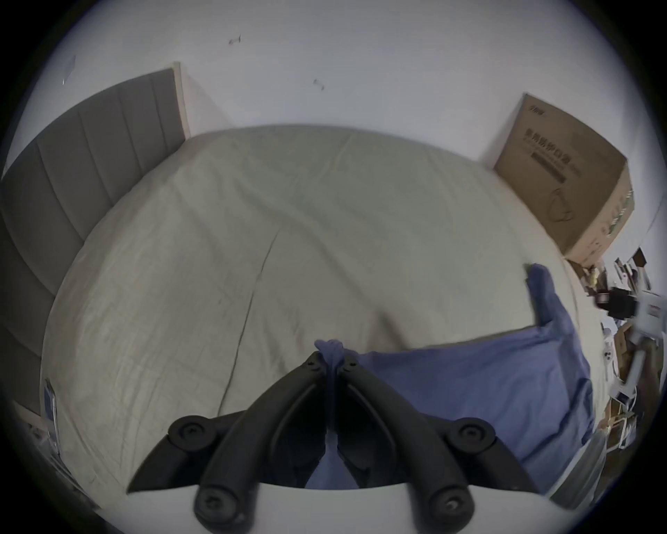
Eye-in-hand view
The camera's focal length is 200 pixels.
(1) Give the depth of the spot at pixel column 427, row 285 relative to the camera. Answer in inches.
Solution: around 9.3 inches
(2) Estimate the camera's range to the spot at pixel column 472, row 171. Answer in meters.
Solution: around 0.580 meters
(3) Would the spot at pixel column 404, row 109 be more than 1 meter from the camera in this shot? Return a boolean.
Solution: false
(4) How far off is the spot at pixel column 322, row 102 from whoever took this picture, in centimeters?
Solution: around 58.8 centimeters
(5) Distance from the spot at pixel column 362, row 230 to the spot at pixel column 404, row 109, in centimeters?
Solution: around 70.4 centimeters
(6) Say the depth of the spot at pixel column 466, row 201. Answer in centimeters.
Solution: around 39.9 centimeters
